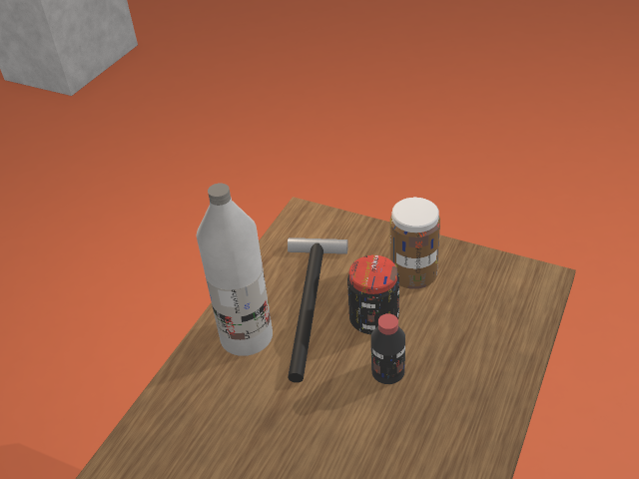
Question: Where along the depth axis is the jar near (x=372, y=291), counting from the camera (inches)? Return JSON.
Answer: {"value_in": 47}

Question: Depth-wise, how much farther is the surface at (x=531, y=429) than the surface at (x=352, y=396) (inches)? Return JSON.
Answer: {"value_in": 29}

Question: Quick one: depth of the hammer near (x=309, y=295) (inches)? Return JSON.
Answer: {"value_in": 51}

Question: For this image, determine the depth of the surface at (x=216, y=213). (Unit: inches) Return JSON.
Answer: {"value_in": 42}

